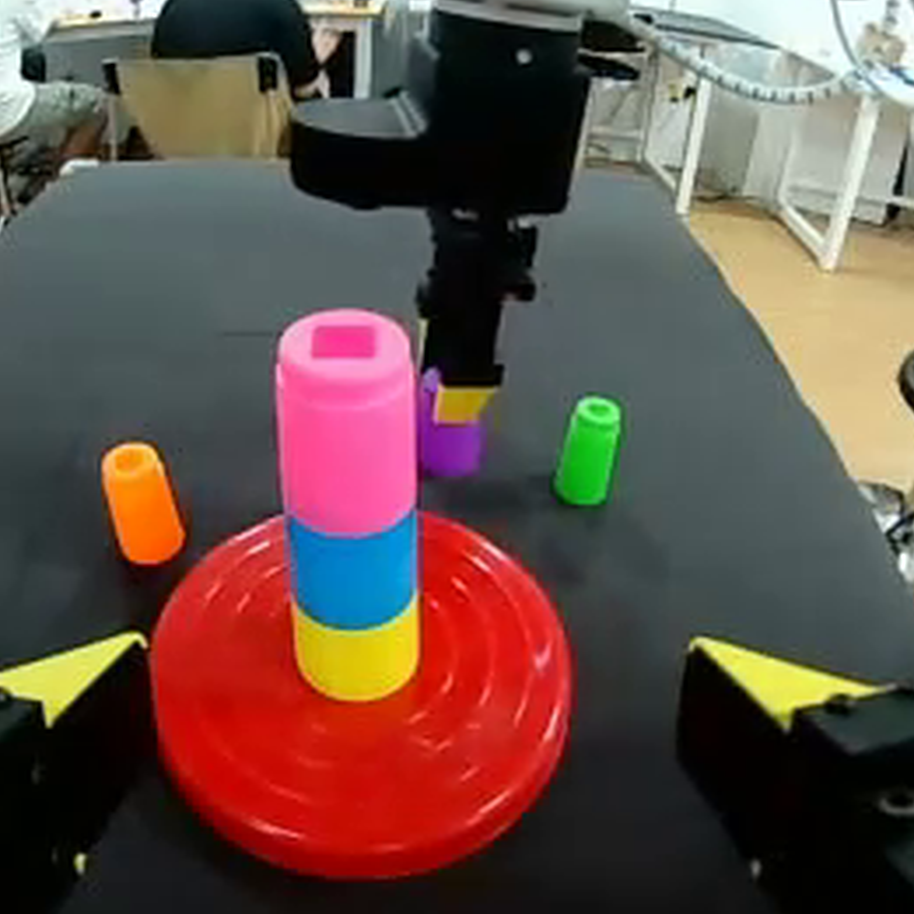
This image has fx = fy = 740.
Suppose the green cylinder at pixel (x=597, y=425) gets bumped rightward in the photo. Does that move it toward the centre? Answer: no
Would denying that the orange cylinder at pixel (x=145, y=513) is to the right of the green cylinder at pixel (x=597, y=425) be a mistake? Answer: no
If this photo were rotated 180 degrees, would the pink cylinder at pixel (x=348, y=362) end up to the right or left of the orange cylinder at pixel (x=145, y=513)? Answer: left
